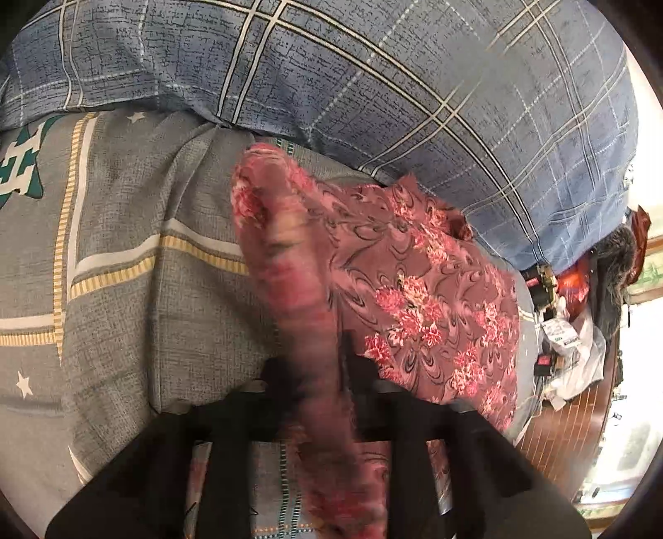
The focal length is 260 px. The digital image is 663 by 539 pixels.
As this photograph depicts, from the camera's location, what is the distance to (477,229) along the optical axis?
1.062ft

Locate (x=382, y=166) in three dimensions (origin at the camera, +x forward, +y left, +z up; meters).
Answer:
(0.218, -0.057, 0.099)

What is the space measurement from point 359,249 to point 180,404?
0.462ft

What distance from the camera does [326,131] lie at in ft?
0.59

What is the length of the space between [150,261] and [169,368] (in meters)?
0.06

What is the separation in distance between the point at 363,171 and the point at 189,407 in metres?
0.23

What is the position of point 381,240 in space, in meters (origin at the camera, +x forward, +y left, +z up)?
(0.186, -0.045, 0.024)

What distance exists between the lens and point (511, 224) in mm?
309

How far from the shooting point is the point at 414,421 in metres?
0.06

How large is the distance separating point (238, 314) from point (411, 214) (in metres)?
0.18

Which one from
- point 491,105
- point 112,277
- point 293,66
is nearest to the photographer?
point 112,277

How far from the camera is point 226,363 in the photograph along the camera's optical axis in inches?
4.83

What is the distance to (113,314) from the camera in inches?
3.83

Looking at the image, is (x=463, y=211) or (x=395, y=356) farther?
(x=463, y=211)

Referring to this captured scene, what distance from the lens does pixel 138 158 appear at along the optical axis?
12.0 centimetres

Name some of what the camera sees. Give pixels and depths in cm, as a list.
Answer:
- blue plaid pillow [373,75]: 13.2 cm
- grey bedsheet [124,290]: 10.3 cm
- pink floral garment [419,274]: 20.1 cm

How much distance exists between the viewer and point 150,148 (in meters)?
0.12

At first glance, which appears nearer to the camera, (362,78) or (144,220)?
(144,220)
